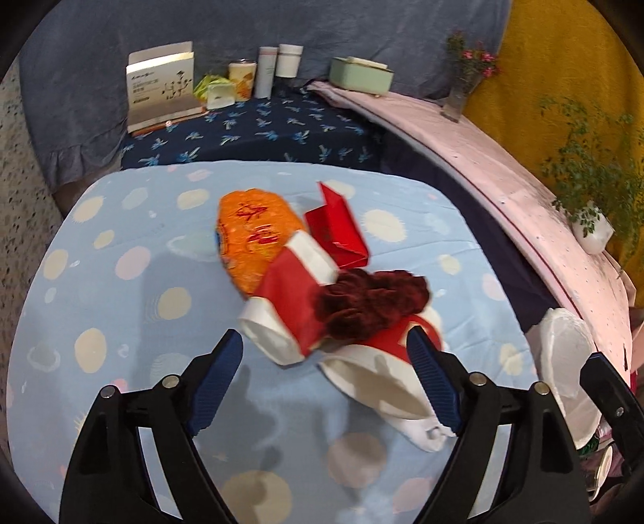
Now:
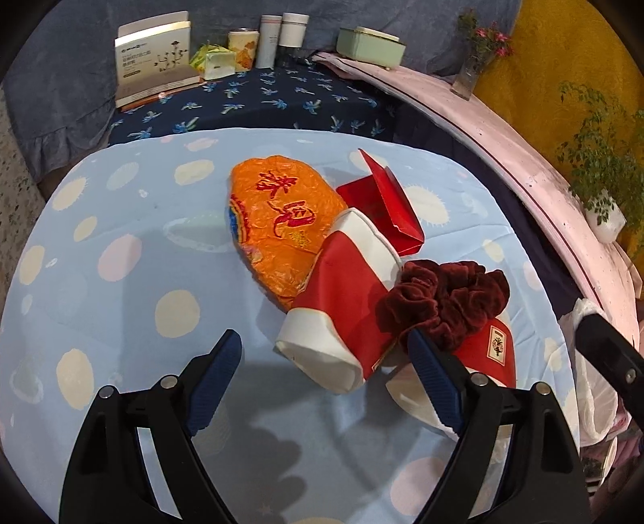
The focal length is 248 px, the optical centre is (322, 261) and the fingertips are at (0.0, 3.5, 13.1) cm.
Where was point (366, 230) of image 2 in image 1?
[307, 246]
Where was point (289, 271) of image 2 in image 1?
[254, 275]
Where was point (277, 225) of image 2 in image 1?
[250, 242]
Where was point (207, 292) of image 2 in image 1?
[197, 289]
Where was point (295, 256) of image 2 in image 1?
[260, 264]
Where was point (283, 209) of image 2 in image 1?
[255, 231]
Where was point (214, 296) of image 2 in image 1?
[202, 292]
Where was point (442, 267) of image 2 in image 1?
[372, 274]
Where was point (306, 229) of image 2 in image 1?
[272, 246]
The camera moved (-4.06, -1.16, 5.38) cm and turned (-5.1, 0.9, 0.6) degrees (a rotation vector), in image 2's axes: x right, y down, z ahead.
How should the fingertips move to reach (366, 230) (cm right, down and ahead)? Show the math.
In image 1: (307, 246)
Lens distortion: small
Corrected for the turn = (307, 246) rotated by (5.1, -0.9, -0.6) degrees = (303, 224)
Disparity in x = 303 - 366 = -63 px
Pixels from centre = 303 - 322 = -19 px
Depth = (focal length · move right - pixels from centre · move ahead) / disparity = (248 · (-4.06) - (-19) · 5.38) / (-63) = (-1006.88 - (-102.22)) / (-63) = -904.66 / (-63) = 14.4 cm
Right of the camera = (x - centre x) · depth / focal length = (366 - 322) · 14.4 / 248 = 2.6 cm
Down from the camera = (y - centre y) · depth / focal length = (230 - 261) · 14.4 / 248 = -1.8 cm
Offset = (right, down, depth) - fingertips = (2.6, -1.8, 14.4) - (0.0, 3.5, 13.1) = (2.6, -5.3, 1.3) cm
Is that point where the fingertips would close? no
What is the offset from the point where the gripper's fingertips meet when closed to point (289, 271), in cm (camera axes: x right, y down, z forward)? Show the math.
In image 1: (254, 275)
Lens distortion: small
Corrected for the turn = (254, 275) rotated by (5.1, -0.9, -0.6) degrees = (250, 254)
Disparity in x = 250 - 289 = -39 px
Pixels from centre = 250 - 322 = -72 px
Depth = (focal length · move right - pixels from centre · move ahead) / disparity = (248 · (-4.06) - (-72) · 5.38) / (-39) = (-1006.88 - (-387.36)) / (-39) = -619.52 / (-39) = 15.9 cm
Right of the camera = (x - centre x) · depth / focal length = (289 - 322) · 15.9 / 248 = -2.1 cm
Down from the camera = (y - centre y) · depth / focal length = (271 - 261) · 15.9 / 248 = 0.6 cm
Offset = (right, down, depth) - fingertips = (-2.1, 0.6, 15.9) - (0.0, 3.5, 13.1) = (-2.1, -2.9, 2.8) cm
Is that point where the fingertips would close? no
